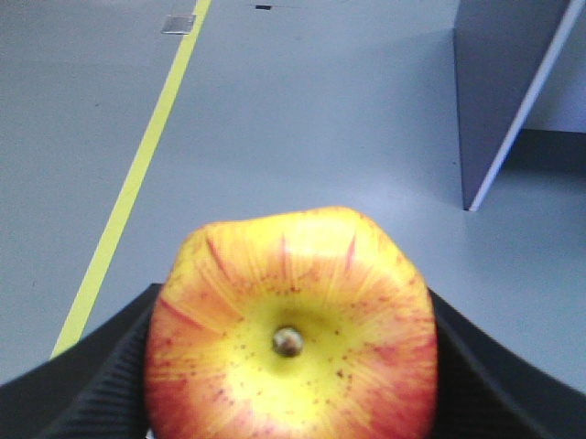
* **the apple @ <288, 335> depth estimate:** 0.094 m
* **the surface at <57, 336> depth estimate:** 1.174 m
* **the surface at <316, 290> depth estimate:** 0.092 m
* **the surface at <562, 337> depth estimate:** 1.080 m
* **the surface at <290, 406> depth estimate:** 0.088 m
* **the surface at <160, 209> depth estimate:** 1.354 m
